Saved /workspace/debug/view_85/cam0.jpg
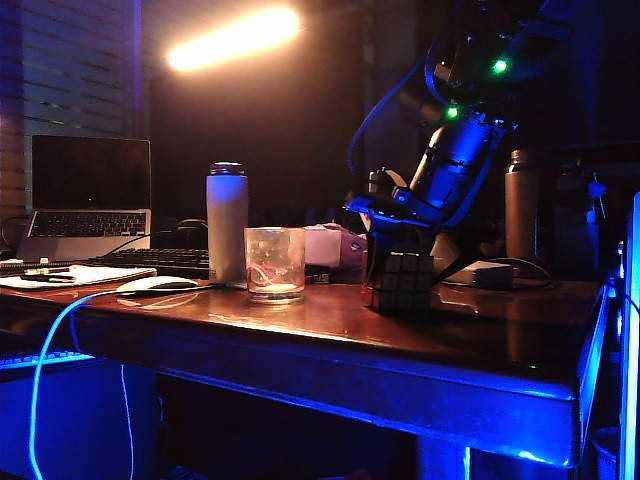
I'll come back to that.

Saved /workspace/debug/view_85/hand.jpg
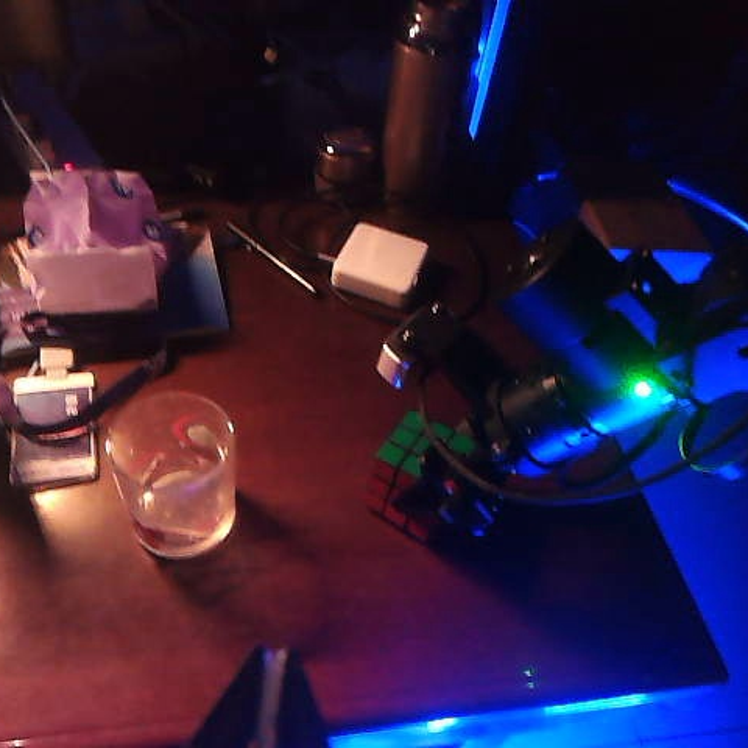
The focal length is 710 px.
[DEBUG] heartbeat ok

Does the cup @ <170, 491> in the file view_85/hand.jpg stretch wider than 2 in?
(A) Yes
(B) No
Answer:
(A) Yes
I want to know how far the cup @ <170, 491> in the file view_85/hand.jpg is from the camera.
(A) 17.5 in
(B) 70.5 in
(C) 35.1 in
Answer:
(A) 17.5 in
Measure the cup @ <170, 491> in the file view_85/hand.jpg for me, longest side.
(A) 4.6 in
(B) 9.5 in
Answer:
(A) 4.6 in
